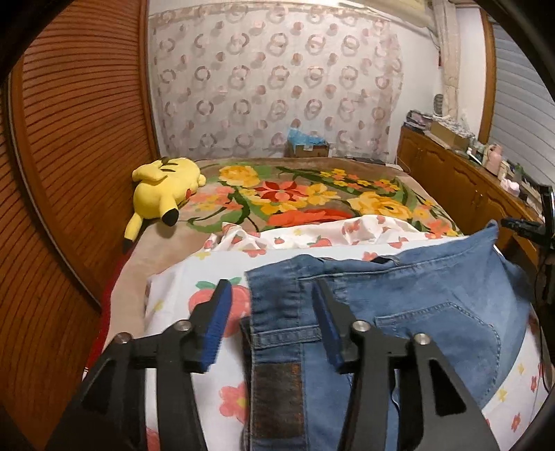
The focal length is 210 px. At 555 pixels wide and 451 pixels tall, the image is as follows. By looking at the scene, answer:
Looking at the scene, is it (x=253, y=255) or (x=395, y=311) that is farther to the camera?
(x=253, y=255)

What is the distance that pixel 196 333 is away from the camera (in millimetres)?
75

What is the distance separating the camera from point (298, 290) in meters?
0.156

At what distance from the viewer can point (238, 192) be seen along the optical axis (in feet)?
2.744

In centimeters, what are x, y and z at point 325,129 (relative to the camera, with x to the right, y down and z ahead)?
(44.8, -85.6, 156.9)

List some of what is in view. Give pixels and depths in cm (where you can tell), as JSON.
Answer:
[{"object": "white strawberry-print sheet", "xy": [173, 278], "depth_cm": 22.9}, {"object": "louvred wooden door", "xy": [69, 156]}, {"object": "yellow plush toy", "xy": [163, 184], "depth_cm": 62.5}]

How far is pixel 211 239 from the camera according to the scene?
543 mm

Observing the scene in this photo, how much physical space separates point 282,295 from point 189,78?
5.850 ft

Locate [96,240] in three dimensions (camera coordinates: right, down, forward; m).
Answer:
(-0.486, 0.017, 0.454)

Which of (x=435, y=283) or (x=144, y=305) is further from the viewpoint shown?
(x=144, y=305)

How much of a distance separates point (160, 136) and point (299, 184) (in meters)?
1.387

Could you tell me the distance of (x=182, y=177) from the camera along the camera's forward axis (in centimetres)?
72.1

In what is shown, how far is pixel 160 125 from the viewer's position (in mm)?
1474

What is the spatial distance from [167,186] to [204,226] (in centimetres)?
19.0

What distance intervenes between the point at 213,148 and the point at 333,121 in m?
1.007

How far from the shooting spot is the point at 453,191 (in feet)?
3.466

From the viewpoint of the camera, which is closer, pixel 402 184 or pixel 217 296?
pixel 217 296

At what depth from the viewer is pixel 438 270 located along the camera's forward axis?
20.1 cm
